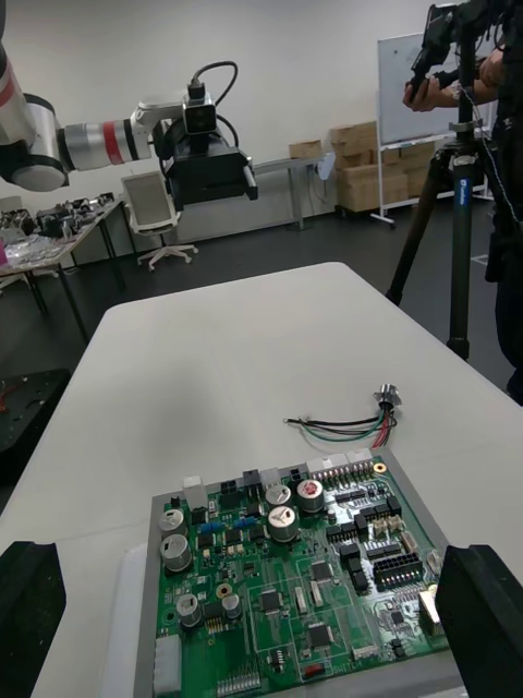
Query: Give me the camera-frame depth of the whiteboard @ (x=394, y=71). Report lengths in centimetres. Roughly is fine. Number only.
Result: 391
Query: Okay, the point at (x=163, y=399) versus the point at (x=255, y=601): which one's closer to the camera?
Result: point at (x=255, y=601)
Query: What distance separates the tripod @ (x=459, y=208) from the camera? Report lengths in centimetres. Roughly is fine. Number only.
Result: 101
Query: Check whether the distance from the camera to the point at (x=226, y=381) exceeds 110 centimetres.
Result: no
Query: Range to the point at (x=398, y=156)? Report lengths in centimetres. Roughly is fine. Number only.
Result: 447
